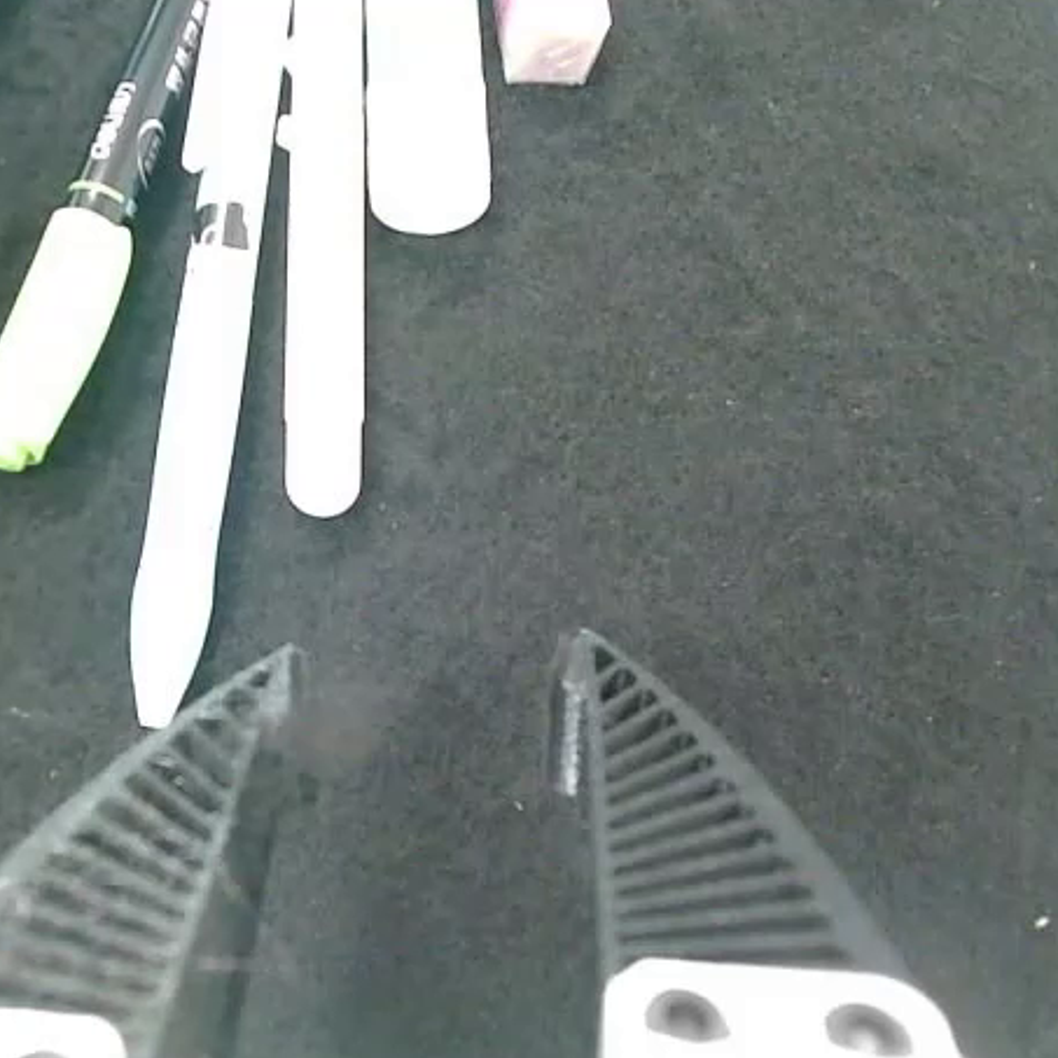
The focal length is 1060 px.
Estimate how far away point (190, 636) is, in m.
0.153
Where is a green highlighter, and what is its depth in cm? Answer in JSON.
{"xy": [47, 339], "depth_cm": 15.8}
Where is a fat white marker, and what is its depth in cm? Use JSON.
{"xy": [430, 108], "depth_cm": 17.4}
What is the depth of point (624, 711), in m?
0.121
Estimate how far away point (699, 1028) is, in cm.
7.7
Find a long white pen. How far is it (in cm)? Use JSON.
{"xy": [204, 386], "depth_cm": 16.1}
